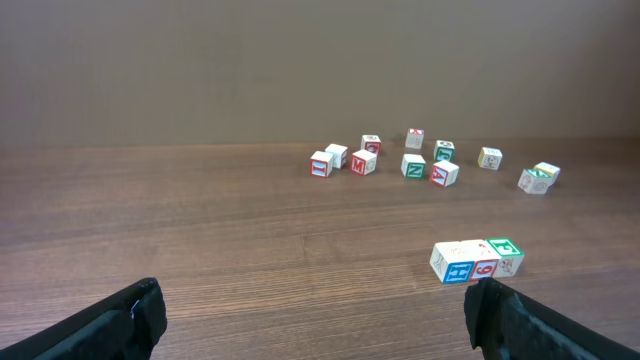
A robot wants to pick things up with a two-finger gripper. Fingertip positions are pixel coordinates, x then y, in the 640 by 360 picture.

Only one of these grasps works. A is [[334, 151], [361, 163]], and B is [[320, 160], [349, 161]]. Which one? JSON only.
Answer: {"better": "B", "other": "slips"}

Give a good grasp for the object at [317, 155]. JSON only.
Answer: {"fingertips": [[306, 161], [342, 174]]}

